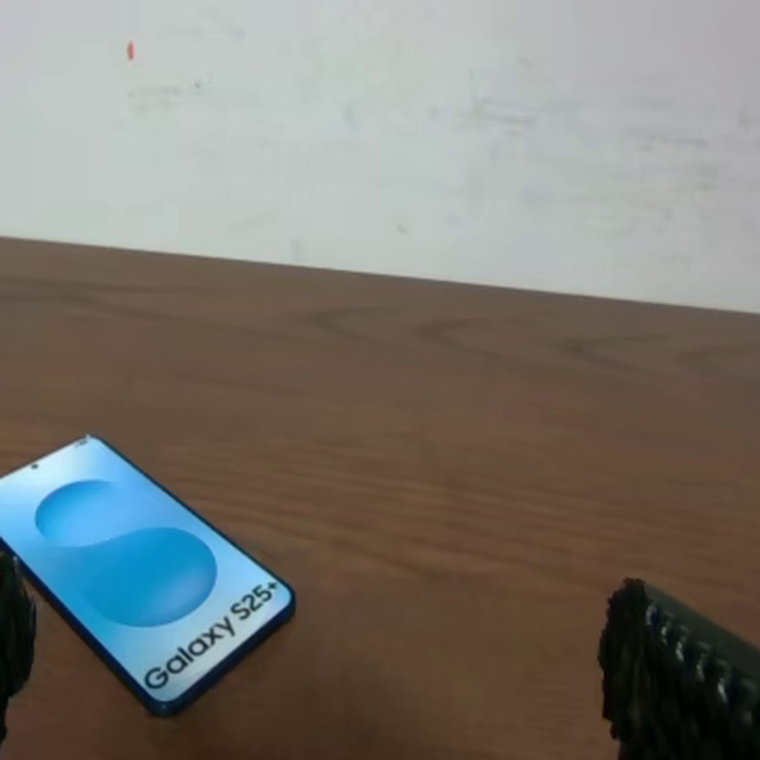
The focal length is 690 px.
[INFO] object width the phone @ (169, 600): 7.4 centimeters.
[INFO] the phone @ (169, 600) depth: 28.6 centimeters.
